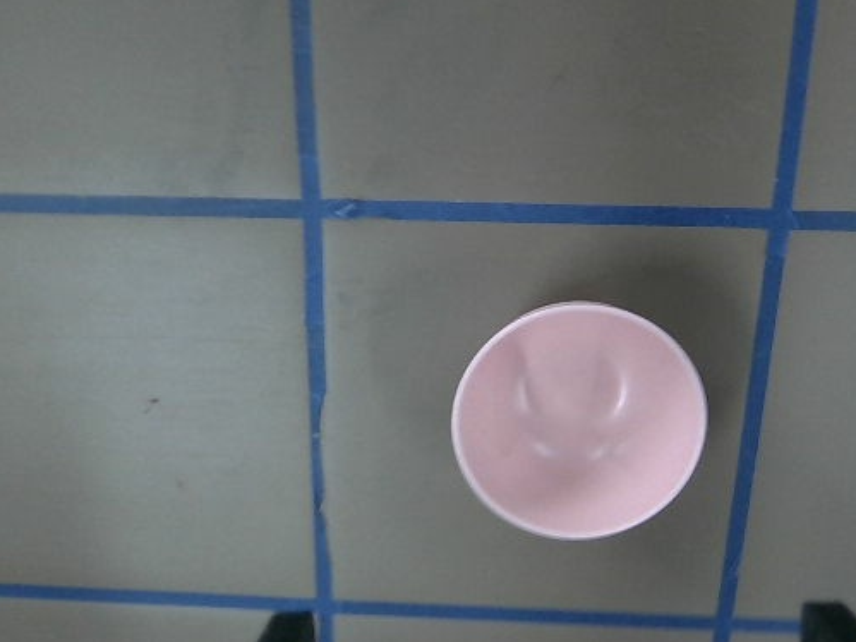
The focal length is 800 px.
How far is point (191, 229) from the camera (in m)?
0.41
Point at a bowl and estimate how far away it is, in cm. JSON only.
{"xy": [580, 409], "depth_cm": 42.7}
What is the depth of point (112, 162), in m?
0.40
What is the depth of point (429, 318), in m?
0.42
